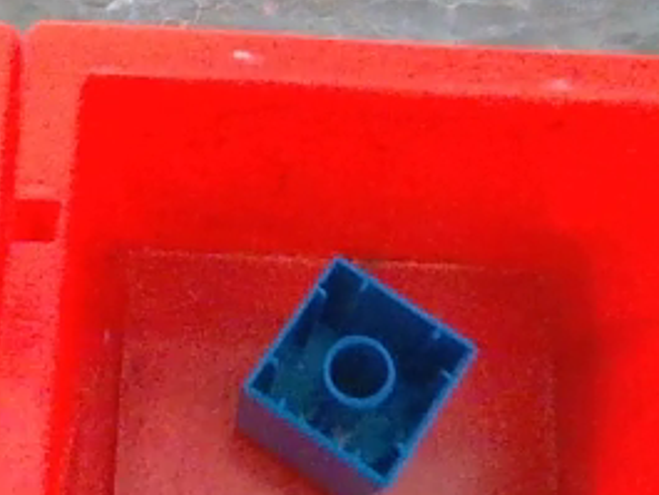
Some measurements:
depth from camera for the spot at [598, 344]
Roughly 205mm.

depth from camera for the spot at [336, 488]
Roughly 201mm.

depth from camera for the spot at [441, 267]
Roughly 231mm.

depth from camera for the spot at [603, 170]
Roughly 183mm.

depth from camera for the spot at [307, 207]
Roughly 201mm.

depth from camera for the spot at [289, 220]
Roughly 207mm.

